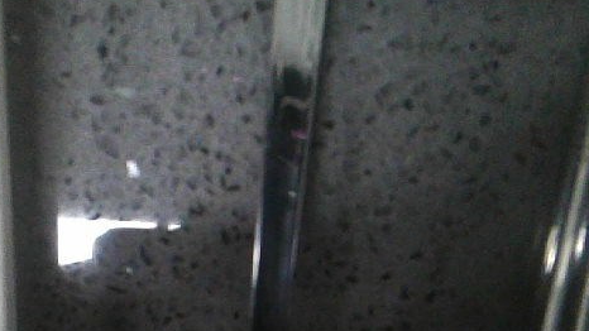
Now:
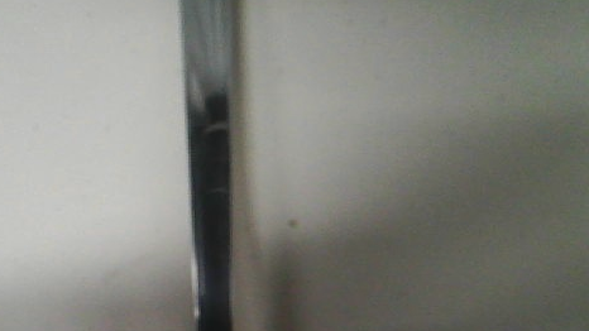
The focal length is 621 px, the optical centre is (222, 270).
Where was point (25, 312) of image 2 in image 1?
out of view
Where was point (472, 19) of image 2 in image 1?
out of view
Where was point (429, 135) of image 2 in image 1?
out of view
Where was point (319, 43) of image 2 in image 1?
out of view
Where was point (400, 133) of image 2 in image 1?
out of view
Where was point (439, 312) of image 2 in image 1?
out of view
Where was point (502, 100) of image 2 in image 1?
out of view
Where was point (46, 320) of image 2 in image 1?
out of view
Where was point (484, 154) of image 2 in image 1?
out of view
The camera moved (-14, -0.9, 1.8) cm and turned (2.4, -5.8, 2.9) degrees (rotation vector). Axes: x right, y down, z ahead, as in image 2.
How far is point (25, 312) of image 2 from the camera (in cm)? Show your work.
In image 1: out of view, so can't triangulate
Depth by eye: about 12.7 cm
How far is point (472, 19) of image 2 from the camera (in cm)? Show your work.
In image 1: out of view, so can't triangulate
Depth by eye: about 10.3 cm
